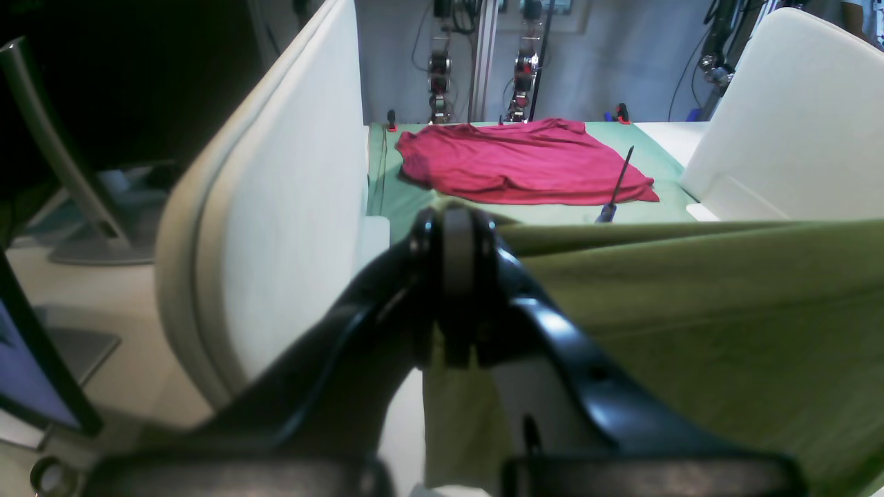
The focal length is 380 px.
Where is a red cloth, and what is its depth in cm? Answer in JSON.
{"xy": [535, 163], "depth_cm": 105.5}
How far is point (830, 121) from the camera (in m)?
0.614
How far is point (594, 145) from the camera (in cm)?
112.6
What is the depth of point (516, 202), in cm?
94.1
